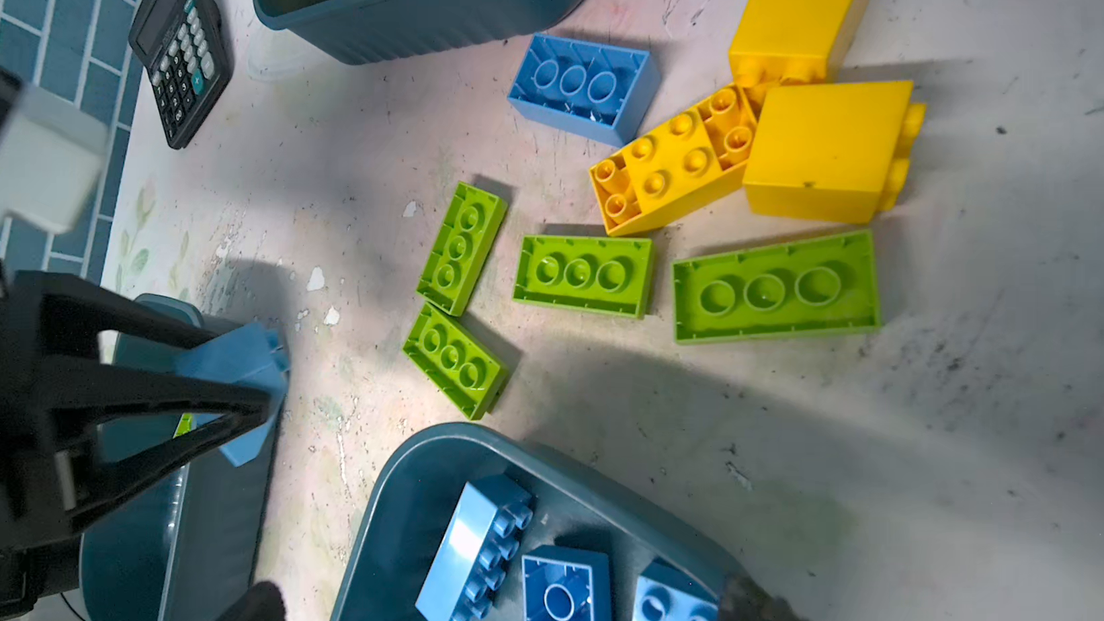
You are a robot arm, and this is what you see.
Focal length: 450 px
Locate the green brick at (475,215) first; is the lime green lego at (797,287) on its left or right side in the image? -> right
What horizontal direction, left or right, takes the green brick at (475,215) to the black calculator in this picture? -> left
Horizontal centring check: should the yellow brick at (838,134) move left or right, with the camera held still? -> left
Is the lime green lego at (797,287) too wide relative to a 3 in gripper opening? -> no
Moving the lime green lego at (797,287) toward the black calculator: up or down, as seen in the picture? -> up
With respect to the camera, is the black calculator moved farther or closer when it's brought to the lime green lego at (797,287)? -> closer
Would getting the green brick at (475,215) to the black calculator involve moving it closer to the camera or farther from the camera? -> farther
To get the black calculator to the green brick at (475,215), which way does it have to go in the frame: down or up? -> down
